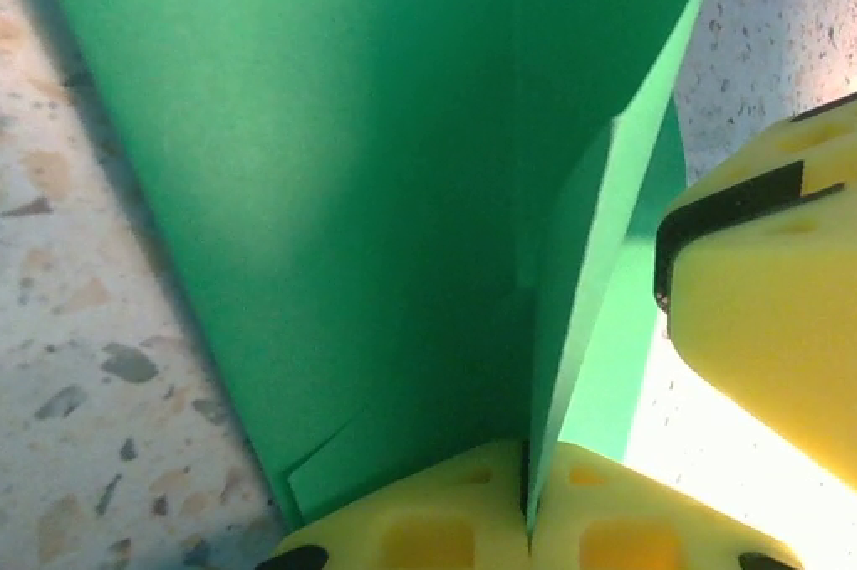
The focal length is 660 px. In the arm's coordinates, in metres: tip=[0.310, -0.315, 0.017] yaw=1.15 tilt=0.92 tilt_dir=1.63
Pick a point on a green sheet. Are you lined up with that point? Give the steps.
Green sheet: at (383, 57)
Spot straight below the gripper: (504, 465)
Gap right in the image ≈ -0.021 m
Gap up in the image ≈ 0.056 m
Image right, in the arm's axes = (cos(yaw), sin(yaw)) = (cos(1.15), sin(1.15)) = (0.408, 0.913)
Image up, in the arm's axes = (-sin(yaw), cos(yaw)) = (-0.913, 0.408)
Move = gap right × image right + gap up × image up = -0.021 × (0.408, 0.913) + 0.056 × (-0.913, 0.408) = (-0.060, 0.004) m
Goal = tip + move = (0.310, -0.315) + (-0.060, 0.004) = (0.250, -0.311) m
Distance to move = √((-0.060)² + 0.004²) = 0.060 m
Lined up (within 0.02 m)? 0.060 ≥ 0.02, so no
